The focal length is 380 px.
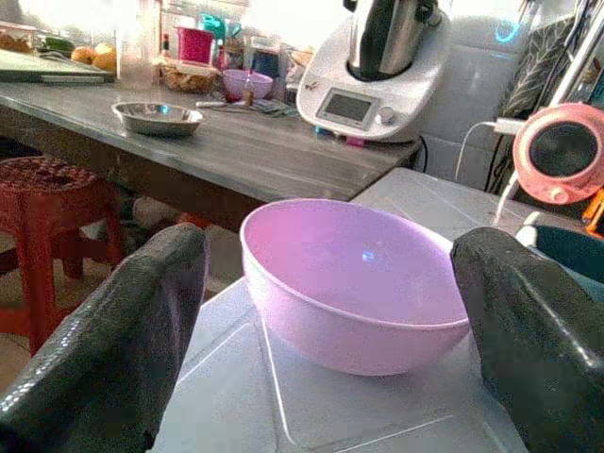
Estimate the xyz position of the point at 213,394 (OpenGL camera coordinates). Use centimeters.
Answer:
(-4.2, -8.3, -18.2)

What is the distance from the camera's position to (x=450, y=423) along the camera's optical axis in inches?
7.62

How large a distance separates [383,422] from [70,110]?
0.665 m

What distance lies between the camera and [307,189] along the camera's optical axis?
0.490 m

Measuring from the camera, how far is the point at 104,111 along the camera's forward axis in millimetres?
659

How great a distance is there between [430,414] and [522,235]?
10.5 centimetres

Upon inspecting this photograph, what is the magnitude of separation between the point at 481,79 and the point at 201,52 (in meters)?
0.756

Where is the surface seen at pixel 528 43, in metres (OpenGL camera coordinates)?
(0.484, 0.375, -0.813)

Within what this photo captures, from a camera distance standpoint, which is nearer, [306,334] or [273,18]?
[306,334]

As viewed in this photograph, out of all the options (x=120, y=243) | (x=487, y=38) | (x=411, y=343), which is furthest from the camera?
(x=120, y=243)

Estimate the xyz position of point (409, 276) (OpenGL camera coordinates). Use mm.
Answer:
(73, -38, -258)

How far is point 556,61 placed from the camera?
29.23 inches

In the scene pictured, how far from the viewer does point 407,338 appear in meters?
0.160

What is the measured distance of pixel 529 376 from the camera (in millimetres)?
69

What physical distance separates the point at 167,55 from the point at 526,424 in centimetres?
109.0

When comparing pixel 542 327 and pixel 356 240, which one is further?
pixel 356 240

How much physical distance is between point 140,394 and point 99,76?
1.006 m

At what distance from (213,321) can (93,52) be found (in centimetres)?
106.2

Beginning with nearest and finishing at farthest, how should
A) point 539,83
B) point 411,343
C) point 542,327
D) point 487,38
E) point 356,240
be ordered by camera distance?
point 542,327
point 411,343
point 356,240
point 539,83
point 487,38

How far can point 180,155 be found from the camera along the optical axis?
52.0cm

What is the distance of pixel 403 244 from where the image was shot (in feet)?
0.887

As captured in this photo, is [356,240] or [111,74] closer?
[356,240]

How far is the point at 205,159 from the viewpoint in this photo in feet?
1.708
